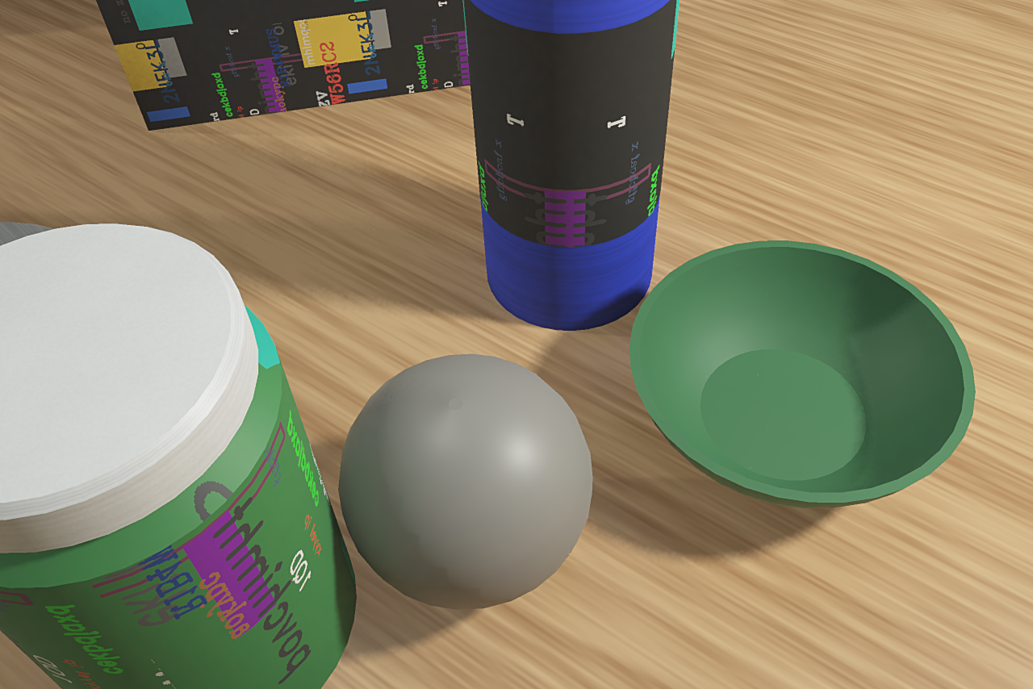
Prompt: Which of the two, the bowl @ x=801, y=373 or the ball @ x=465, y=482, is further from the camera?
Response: The bowl.

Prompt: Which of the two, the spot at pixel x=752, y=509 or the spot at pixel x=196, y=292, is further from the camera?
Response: The spot at pixel x=752, y=509.

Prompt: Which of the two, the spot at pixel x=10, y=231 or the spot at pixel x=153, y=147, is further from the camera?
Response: The spot at pixel x=153, y=147.

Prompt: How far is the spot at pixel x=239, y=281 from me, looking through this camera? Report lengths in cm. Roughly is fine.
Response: Around 35 cm.

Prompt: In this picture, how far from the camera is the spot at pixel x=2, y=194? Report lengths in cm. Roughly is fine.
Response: Around 39 cm.

